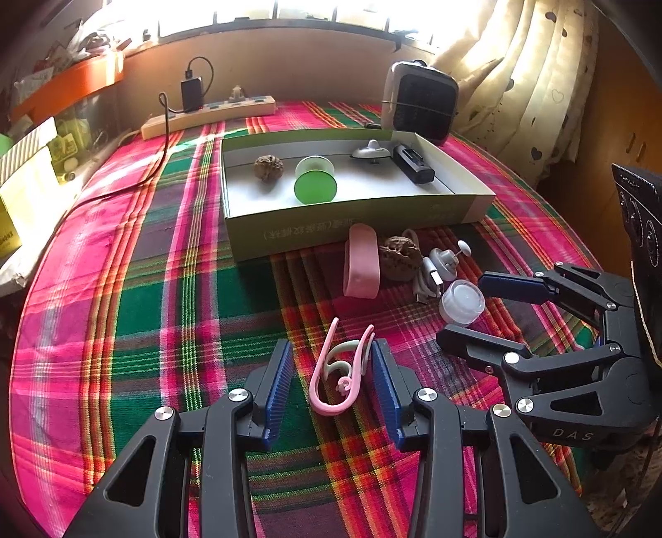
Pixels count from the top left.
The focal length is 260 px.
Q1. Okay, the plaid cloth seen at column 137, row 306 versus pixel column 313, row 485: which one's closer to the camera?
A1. Looks like pixel column 313, row 485.

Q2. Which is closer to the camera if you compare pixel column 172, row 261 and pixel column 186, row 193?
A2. That's pixel column 172, row 261.

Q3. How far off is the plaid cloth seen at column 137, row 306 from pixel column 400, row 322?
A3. Best guess: 0.167m.

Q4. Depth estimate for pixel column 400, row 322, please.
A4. The camera is 0.146m from pixel column 400, row 322.

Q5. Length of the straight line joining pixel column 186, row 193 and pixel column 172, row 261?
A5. Estimated: 0.092m.

